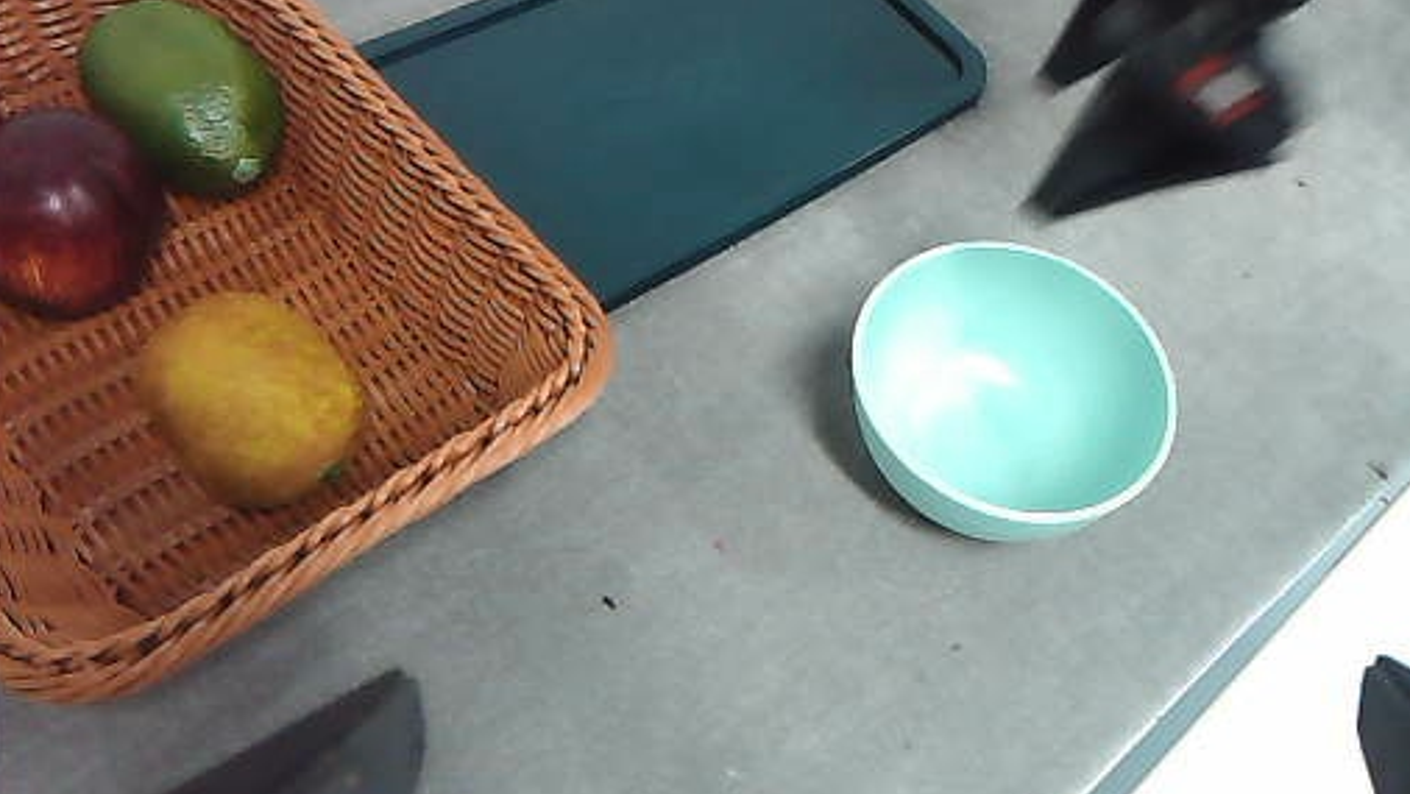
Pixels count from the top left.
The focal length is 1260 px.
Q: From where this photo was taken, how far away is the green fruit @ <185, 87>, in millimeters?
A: The green fruit @ <185, 87> sits about 434 millimeters away.
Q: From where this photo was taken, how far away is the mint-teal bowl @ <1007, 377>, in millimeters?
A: The mint-teal bowl @ <1007, 377> sits about 516 millimeters away.
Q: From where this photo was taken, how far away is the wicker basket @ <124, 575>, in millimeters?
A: The wicker basket @ <124, 575> sits about 395 millimeters away.
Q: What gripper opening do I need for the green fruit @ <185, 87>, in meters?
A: About 0.051 meters across.
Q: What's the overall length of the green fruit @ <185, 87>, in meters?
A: I'd guess 0.075 meters.
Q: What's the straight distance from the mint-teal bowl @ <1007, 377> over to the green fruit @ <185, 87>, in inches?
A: ~12.4 inches
